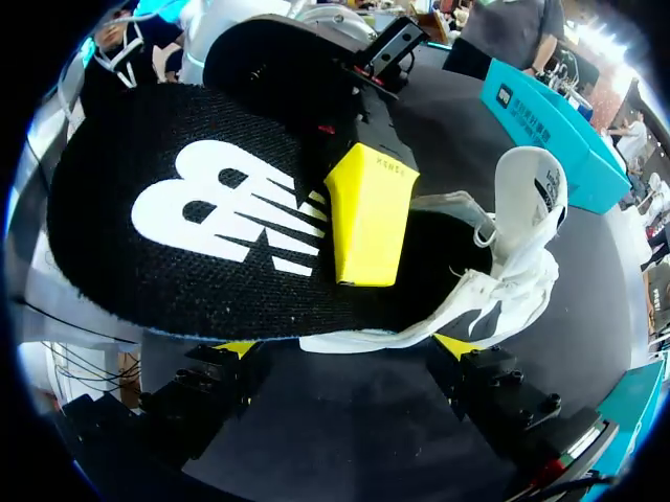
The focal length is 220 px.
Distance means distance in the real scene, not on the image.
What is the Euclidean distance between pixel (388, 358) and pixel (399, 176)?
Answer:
7 in
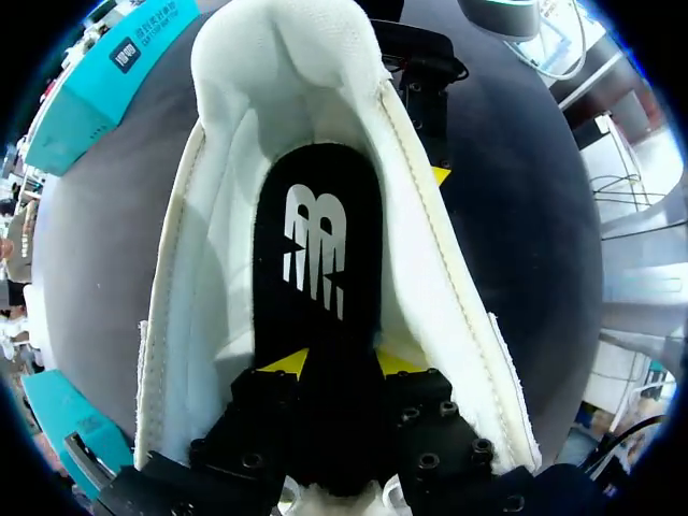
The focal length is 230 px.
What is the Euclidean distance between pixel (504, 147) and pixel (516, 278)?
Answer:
5 in
